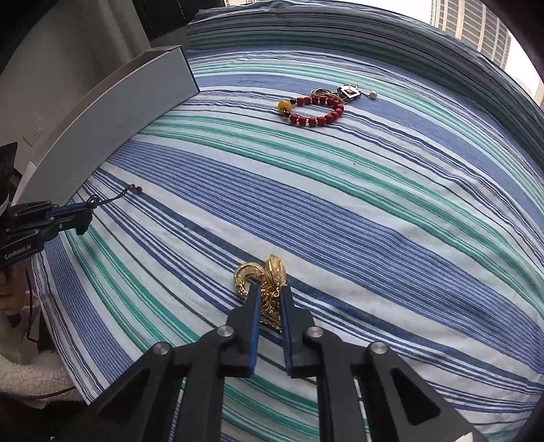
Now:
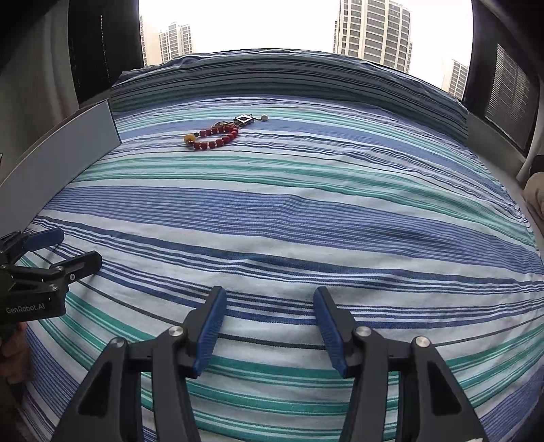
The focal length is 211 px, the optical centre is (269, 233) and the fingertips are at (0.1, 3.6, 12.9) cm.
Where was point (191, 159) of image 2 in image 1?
[286, 138]
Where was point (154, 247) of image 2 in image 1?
[234, 257]
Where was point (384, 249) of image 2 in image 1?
[451, 323]
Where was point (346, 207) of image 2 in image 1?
[440, 262]
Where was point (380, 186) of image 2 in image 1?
[477, 240]
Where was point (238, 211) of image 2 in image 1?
[335, 237]
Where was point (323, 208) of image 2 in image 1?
[419, 258]
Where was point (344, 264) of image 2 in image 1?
[413, 331]
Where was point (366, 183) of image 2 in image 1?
[465, 232]
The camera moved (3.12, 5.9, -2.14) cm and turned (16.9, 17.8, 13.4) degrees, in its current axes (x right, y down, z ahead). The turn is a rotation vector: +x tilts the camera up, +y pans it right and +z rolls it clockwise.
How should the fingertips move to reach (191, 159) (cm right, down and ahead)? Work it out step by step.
Match in image 1: (286, 138)
Lens distortion: small
With the camera's turn undone = (286, 138) rotated by (-16.9, -17.8, -13.4) degrees = (206, 210)
Disparity in y = 210 − 159 = 51 px
Pixels from centre = 210 − 233 = -23 px
Depth = (focal length × move down − pixels from centre × move ahead) / disparity = (211 × 5.9 − (-23) × (-2.14)) / 51 = (1244.9 − 49.22) / 51 = 1195.68 / 51 = 23.4 cm
Right of the camera ≈ -9.4 cm
Down from the camera ≈ -9.0 cm
From the fingertips = (right, down, depth) − fingertips = (-9.4, -9.0, 23.4) − (0.1, 3.6, 12.9) = (-9.5, -12.6, 10.5) cm
If I closed now, would that point be between the fingertips? no
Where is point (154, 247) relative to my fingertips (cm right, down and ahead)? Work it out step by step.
Match in image 1: (234, 257)
Lens distortion: large, but it has little effect on this depth
With the camera's turn undone = (234, 257) rotated by (-16.9, -17.8, -13.4) degrees = (170, 349)
Disparity in y = 349 − 247 = 102 px
Pixels from centre = 349 − 233 = 116 px
Depth = (focal length × move down − pixels from centre × move ahead) / disparity = (211 × 5.9 − 116 × (-2.14)) / 102 = (1244.9 − (-248.24)) / 102 = 1493.14 / 102 = 14.6 cm
Right of the camera ≈ -8.9 cm
Down from the camera ≈ 1.1 cm
From the fingertips = (right, down, depth) − fingertips = (-8.9, 1.1, 14.6) − (0.1, 3.6, 12.9) = (-9.0, -2.5, 1.7) cm
If I closed now, would that point be between the fingertips? no
